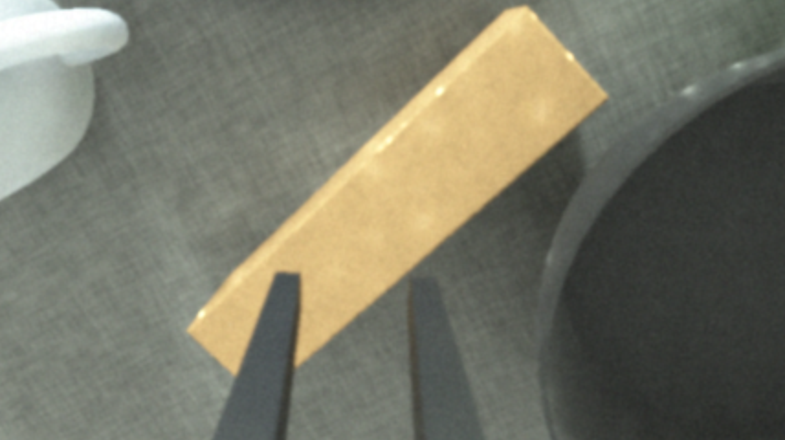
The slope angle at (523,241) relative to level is 0°.
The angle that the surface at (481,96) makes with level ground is 0°.
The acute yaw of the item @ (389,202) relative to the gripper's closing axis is 46°.
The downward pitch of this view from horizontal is 73°.
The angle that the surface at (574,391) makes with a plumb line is 18°.
